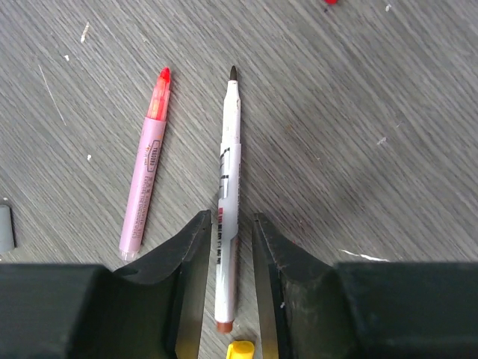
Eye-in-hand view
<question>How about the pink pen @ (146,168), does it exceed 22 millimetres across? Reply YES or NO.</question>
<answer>NO.</answer>
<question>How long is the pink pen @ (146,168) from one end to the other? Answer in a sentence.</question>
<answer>At full length, the pink pen @ (146,168) measures close to 106 millimetres.</answer>
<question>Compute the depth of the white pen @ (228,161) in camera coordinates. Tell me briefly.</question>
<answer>The camera depth at the white pen @ (228,161) is 143 millimetres.</answer>
